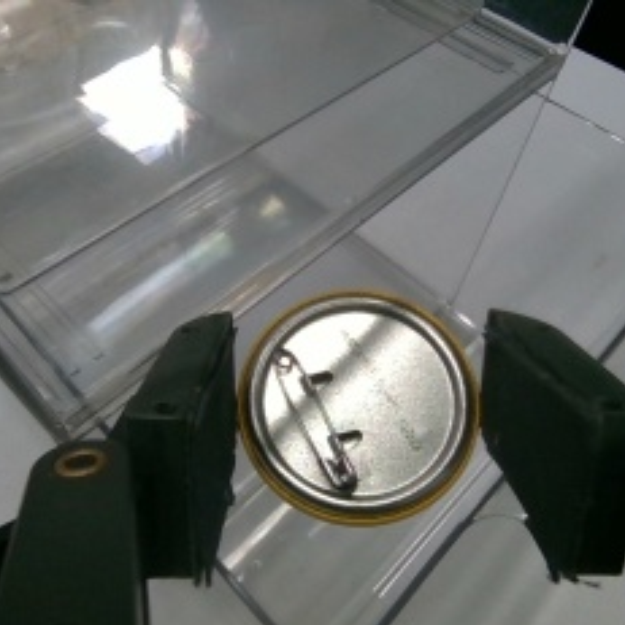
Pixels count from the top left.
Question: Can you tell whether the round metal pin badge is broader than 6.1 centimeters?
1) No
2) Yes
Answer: 1

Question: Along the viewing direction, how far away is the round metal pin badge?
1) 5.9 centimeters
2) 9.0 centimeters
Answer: 2

